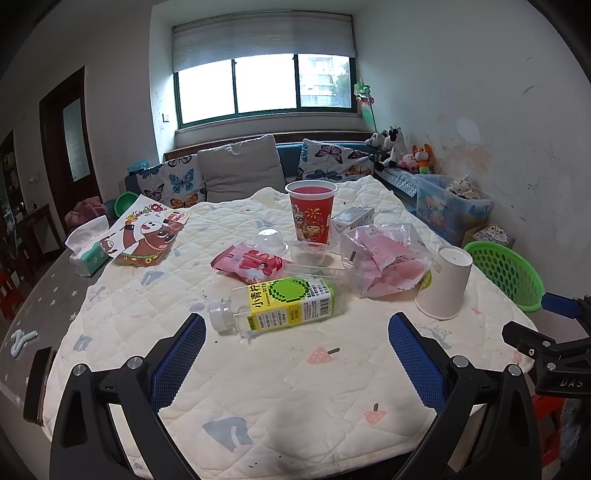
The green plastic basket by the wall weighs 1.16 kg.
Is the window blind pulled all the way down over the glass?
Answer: No, the blind covers only the upper part of the window.
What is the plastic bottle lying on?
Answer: The bottle is lying on the white quilted cloth that covers the table.
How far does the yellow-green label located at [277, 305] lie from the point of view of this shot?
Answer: 25.3 cm.
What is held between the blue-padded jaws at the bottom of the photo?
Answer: Nothing
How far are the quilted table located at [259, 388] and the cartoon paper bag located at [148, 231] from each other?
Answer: 47.6 cm.
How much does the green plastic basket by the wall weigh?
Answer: The green plastic basket weighs 1.16 kg.
